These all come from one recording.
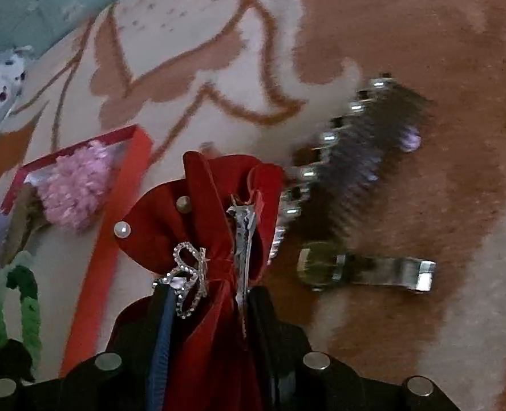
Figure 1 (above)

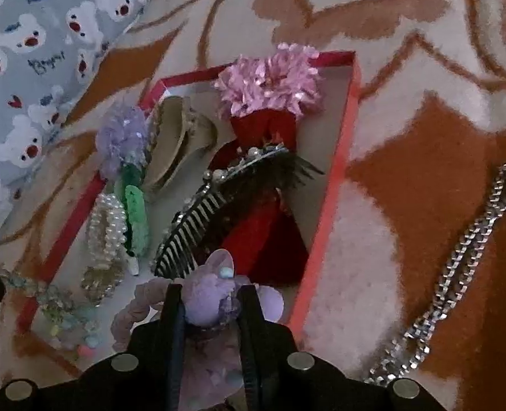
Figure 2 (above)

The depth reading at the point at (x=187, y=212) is twenty-two centimetres.
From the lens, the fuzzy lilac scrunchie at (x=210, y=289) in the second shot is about eleven centimetres away.
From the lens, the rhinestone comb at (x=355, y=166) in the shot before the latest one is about twenty centimetres away.
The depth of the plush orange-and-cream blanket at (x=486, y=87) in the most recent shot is twenty-three centimetres.
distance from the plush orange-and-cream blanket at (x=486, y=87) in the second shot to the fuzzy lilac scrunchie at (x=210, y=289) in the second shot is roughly twenty-seven centimetres
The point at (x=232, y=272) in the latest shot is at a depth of twelve centimetres.
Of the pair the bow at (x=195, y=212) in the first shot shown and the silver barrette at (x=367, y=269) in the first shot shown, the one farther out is the silver barrette.
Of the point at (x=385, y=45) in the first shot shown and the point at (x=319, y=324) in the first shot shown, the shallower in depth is the point at (x=319, y=324) in the first shot shown.
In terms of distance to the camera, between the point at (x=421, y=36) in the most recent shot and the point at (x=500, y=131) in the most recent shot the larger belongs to the point at (x=421, y=36) in the most recent shot.
